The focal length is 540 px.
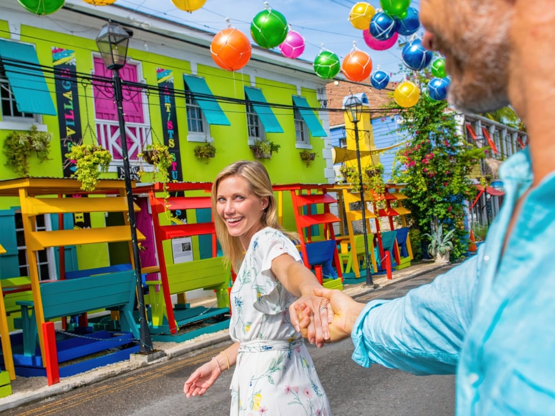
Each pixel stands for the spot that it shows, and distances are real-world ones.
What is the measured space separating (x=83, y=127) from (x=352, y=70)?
650cm

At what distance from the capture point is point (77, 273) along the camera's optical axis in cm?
1088

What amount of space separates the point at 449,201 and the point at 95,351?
15.2 metres

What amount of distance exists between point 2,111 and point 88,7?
331 cm

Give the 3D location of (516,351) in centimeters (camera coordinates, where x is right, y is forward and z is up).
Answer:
(31, 71, -19)

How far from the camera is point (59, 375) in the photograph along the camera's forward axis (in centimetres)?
770

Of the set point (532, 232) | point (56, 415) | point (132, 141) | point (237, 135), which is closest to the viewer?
point (532, 232)

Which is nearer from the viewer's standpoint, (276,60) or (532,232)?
(532,232)

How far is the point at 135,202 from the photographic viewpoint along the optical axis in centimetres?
1502

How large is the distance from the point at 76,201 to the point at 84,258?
478cm

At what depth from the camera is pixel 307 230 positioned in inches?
765

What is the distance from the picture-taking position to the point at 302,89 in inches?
811

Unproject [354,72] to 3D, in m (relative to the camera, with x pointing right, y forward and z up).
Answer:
(1.68, 11.77, 2.93)

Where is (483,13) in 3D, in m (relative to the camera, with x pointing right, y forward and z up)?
(0.31, 0.83, 0.30)

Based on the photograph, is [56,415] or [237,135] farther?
[237,135]

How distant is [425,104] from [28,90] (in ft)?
45.2

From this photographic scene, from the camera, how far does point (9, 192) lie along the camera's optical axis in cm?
852

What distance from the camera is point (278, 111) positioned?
19281 mm

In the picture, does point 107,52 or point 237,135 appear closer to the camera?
point 107,52

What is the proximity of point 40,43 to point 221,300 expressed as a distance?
7.26 meters

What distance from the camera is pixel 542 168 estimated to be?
769mm

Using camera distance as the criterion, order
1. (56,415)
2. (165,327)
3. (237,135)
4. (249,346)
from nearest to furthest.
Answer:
(249,346), (56,415), (165,327), (237,135)

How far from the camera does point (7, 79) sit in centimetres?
1191
